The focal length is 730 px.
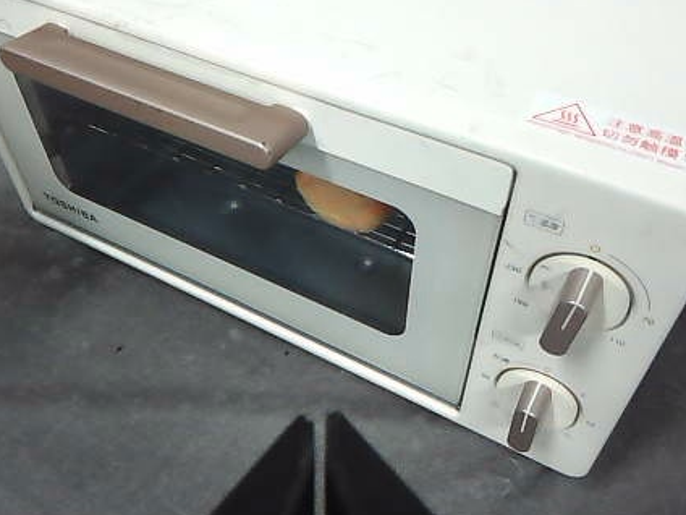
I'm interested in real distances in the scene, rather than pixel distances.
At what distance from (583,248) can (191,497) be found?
23.6cm

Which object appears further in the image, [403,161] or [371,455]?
[403,161]

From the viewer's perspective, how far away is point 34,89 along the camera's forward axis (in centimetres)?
38.1

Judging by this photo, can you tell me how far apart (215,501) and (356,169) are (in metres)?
0.196

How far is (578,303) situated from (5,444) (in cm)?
31.0

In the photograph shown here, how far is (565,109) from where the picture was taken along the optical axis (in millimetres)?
248

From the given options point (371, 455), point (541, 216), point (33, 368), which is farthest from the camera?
point (33, 368)

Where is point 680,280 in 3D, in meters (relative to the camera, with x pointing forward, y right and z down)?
(0.239, 0.108, 0.008)

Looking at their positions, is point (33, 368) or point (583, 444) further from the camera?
point (33, 368)

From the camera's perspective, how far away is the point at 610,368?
28.5cm

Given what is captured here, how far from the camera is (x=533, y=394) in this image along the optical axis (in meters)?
0.308

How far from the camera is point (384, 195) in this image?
28.2cm

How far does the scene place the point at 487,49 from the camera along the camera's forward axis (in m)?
0.270

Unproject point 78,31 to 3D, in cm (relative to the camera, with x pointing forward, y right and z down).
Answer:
(30.7, -11.2, -9.6)

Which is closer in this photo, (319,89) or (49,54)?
(319,89)

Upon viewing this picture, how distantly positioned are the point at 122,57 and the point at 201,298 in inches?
6.69

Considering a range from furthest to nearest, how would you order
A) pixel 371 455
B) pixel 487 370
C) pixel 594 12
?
1. pixel 487 370
2. pixel 594 12
3. pixel 371 455

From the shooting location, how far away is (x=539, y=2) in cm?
28.9

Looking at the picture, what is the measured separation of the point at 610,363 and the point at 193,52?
0.199 metres

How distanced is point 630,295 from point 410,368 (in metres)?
0.135

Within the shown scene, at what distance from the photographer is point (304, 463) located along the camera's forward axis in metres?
0.103

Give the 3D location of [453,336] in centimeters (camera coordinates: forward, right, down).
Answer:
(32.5, 4.9, 3.5)

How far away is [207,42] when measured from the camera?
27.6cm
